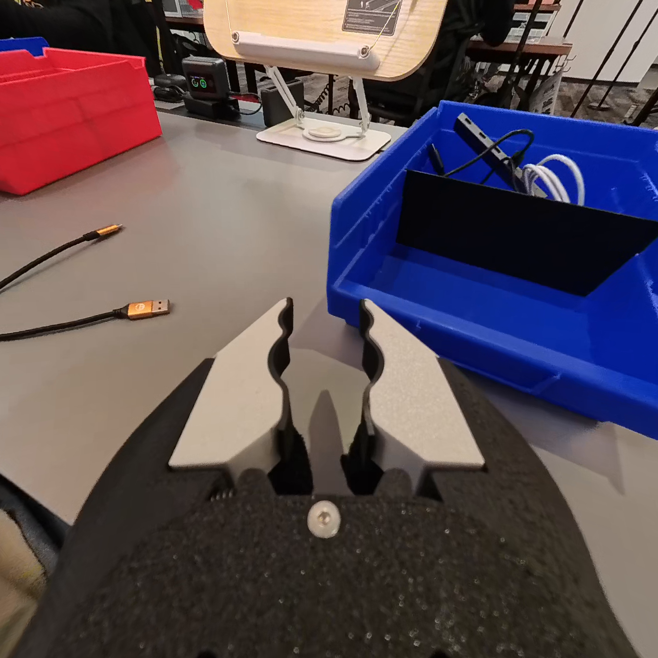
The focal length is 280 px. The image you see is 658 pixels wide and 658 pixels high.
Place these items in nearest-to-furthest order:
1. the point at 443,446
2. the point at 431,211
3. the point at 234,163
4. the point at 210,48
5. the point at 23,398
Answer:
1. the point at 443,446
2. the point at 23,398
3. the point at 431,211
4. the point at 234,163
5. the point at 210,48

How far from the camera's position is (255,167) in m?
0.43

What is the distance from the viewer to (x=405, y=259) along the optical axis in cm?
28.5

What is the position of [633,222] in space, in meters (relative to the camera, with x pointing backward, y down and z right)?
(-0.201, -0.077, 0.222)

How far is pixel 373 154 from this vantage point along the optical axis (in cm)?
48.4

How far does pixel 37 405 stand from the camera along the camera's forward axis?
0.18 metres

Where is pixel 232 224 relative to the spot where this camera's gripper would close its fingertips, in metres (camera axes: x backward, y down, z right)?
(-0.176, -0.109, -0.113)

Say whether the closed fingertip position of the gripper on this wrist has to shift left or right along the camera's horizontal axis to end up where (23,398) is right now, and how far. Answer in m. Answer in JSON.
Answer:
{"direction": "left", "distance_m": 0.201}

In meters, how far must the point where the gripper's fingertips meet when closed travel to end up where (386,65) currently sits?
0.39

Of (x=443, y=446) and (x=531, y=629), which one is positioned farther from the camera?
(x=443, y=446)

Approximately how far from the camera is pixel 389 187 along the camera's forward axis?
22.2 cm

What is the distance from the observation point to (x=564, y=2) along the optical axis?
3.68m

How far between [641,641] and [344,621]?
7.19 inches

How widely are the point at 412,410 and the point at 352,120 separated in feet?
2.36

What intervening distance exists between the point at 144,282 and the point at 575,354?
0.37 metres

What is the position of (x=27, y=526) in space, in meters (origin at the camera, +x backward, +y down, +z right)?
(-0.183, 0.131, -0.200)

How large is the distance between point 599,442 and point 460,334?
4.67 inches

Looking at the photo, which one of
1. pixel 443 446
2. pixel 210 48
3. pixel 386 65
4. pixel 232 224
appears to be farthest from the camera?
pixel 210 48

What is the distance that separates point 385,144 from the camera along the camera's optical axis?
1.688ft

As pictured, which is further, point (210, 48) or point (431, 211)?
point (210, 48)

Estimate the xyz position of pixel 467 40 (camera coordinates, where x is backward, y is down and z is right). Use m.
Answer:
(-1.321, -1.380, 0.665)

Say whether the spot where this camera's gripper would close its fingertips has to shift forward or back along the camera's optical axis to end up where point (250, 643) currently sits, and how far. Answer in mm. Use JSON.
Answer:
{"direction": "back", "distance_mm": 115}

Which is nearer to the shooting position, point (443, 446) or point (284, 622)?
point (284, 622)

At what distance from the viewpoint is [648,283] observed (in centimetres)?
19.3

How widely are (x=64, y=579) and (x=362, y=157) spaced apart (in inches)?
21.14

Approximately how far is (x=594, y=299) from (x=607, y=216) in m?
0.07

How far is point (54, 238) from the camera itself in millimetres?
298
